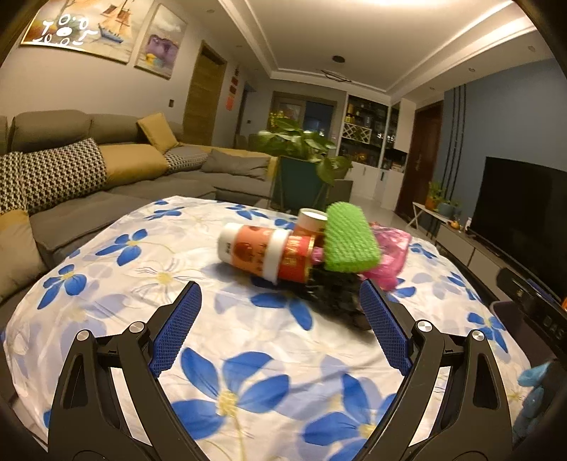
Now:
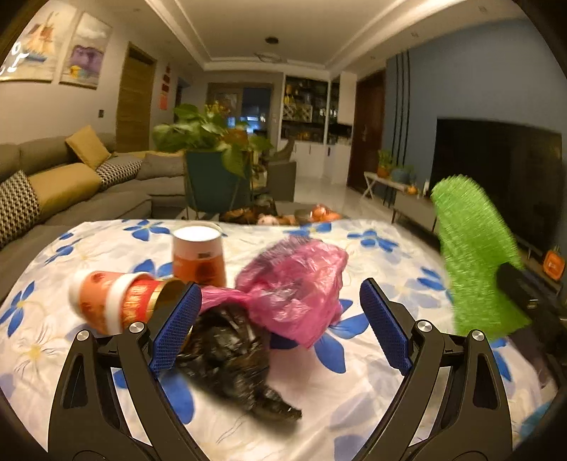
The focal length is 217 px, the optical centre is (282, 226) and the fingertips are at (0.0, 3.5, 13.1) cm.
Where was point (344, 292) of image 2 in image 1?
[401, 274]
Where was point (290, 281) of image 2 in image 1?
[382, 245]
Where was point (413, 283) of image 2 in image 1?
[444, 278]
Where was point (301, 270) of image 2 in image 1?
[390, 242]
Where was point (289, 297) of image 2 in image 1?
[384, 253]
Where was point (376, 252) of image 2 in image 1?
[420, 256]
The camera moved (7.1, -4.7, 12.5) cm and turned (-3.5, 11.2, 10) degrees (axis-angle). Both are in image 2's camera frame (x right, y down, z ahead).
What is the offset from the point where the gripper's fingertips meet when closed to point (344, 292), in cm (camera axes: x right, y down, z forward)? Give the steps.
Same point in image 1: (401, 274)
Lens distortion: large, but it has little effect on this depth
Corrected for the turn = (401, 274) rotated by (3.5, -11.2, -10) degrees = (355, 241)
Parallax in y = 241 - 292 = -51 px
Pixels from centre = 241 - 226 = 15 px
Depth = (focal length · move down - pixels from centre · move ahead) / parallax = (217 · (-4.7) - 15 · 12.5) / (-51) = (-1019.9 - 187.5) / (-51) = -1207.4 / (-51) = 23.7 cm
Right of the camera ≈ 7.2 cm
Down from the camera ≈ 7.7 cm
From the fingertips = (right, down, depth) - fingertips = (7.2, 7.7, 23.7) - (0.0, 3.5, 13.1) = (7.2, 4.2, 10.6) cm
Would the fingertips close on that exact spot? no
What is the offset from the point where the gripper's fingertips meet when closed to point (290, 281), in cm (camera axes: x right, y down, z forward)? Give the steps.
Same point in image 1: (382, 245)
Lens distortion: small
Corrected for the turn = (382, 245) rotated by (3.5, -11.2, -10) degrees = (335, 218)
Parallax in y = 218 - 281 = -63 px
Pixels from centre = 218 - 226 = -8 px
Depth = (focal length · move down - pixels from centre · move ahead) / parallax = (217 · (-4.7) - (-8) · 12.5) / (-63) = (-1019.9 - (-100)) / (-63) = -919.9 / (-63) = 14.6 cm
Right of the camera = (x - centre x) · depth / focal length = (290 - 282) · 14.6 / 217 = 0.5 cm
Down from the camera = (y - centre y) · depth / focal length = (281 - 226) · 14.6 / 217 = 3.7 cm
From the fingertips = (right, down, depth) - fingertips = (0.5, 3.7, 14.6) - (0.0, 3.5, 13.1) = (0.5, 0.2, 1.5) cm
Would the fingertips close on that exact spot? maybe
